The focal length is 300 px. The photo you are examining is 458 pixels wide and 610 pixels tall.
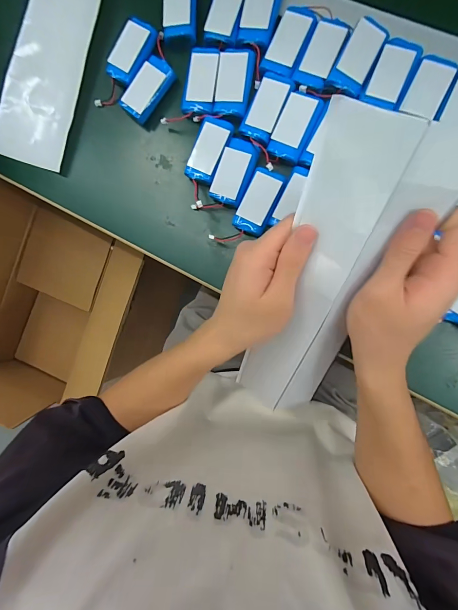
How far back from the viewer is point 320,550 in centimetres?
21.8

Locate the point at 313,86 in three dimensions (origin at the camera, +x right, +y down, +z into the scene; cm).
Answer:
(8.7, -22.6, 31.2)

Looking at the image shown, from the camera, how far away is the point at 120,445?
10.76 inches

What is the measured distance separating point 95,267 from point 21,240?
18.5 cm

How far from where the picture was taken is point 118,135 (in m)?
0.38

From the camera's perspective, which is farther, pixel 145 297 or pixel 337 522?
pixel 145 297

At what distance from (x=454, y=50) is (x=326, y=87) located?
12.2 centimetres

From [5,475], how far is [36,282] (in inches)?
20.41

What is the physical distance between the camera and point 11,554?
0.17m

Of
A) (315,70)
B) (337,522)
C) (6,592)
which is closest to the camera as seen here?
(6,592)

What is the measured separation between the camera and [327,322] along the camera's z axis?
0.26m

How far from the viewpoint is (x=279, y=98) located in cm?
31.3

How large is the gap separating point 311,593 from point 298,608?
14 mm

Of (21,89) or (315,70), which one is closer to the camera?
(315,70)

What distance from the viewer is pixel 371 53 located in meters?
0.30

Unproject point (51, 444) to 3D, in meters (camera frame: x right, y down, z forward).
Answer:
(-0.174, 0.137, 0.296)

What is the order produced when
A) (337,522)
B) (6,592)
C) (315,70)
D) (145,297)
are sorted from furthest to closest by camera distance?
(145,297), (315,70), (337,522), (6,592)

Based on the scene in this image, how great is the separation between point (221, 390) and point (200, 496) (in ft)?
0.63

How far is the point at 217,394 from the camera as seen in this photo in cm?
42.4

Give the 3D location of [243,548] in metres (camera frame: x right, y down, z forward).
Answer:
(0.010, 0.169, 0.209)

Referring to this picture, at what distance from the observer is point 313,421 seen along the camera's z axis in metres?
0.44

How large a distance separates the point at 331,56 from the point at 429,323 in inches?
11.03

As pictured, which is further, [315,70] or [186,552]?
[315,70]
